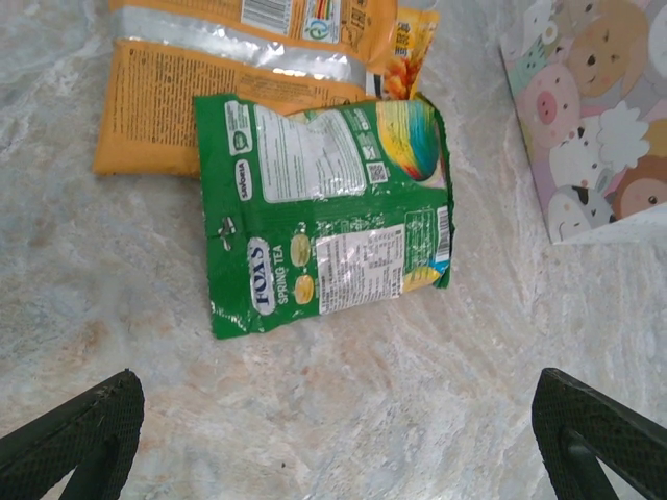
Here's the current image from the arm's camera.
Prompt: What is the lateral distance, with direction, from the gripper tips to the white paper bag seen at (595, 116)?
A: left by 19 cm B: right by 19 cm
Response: B

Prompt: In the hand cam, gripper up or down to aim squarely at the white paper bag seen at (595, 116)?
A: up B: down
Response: A

